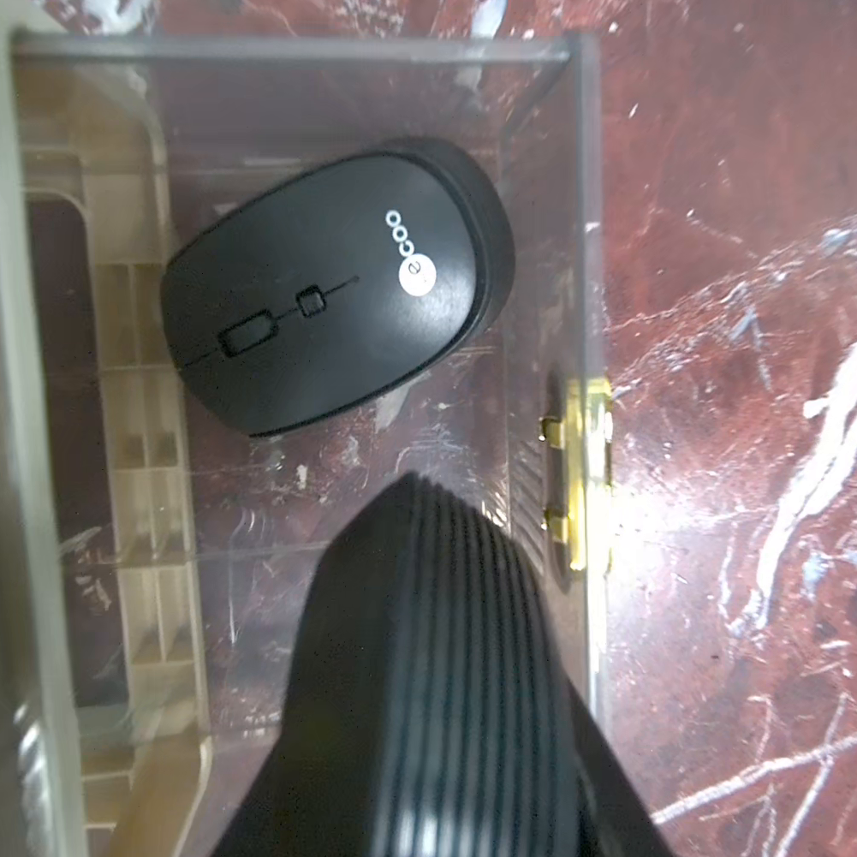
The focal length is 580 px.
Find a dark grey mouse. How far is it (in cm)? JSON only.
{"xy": [348, 276], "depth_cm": 14.4}
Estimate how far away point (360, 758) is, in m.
0.052
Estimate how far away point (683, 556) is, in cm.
20.5
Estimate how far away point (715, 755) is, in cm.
21.3
